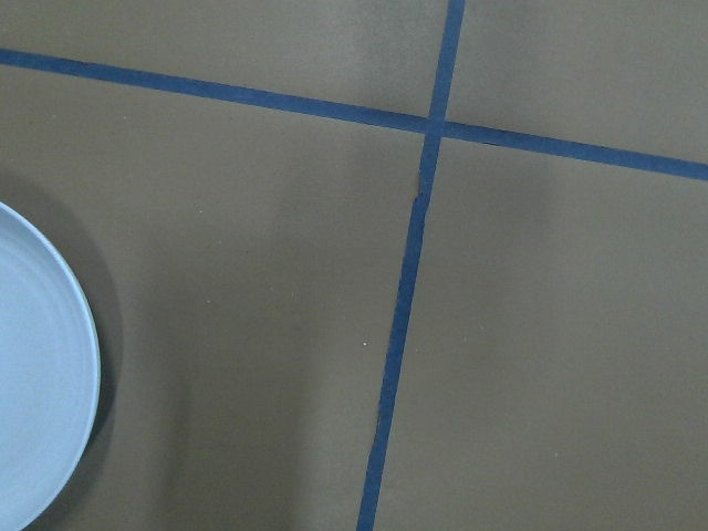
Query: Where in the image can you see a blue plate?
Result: <39, 376>
